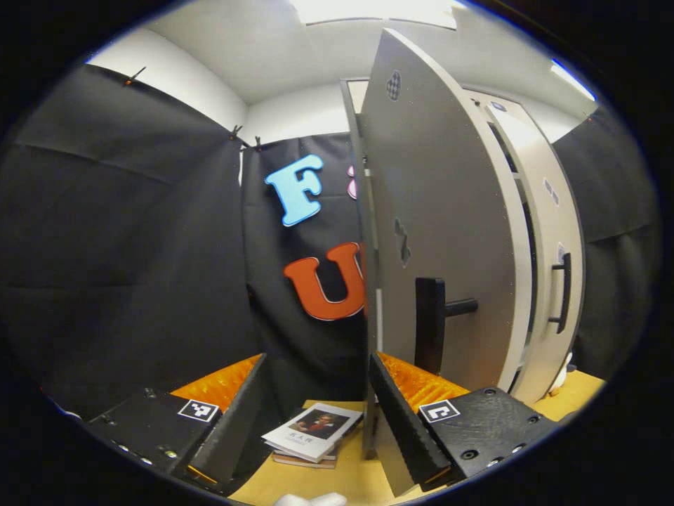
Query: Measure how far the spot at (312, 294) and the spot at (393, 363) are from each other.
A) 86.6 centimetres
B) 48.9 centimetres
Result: A) 86.6 centimetres
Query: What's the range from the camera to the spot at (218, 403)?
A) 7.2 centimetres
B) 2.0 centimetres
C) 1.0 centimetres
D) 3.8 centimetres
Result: A) 7.2 centimetres
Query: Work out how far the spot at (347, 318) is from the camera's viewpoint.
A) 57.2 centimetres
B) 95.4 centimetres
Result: B) 95.4 centimetres
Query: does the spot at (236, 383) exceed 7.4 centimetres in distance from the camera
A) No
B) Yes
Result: B) Yes
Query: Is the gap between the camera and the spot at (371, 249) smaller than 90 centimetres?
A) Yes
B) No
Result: A) Yes
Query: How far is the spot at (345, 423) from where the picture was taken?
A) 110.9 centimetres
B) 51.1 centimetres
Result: B) 51.1 centimetres
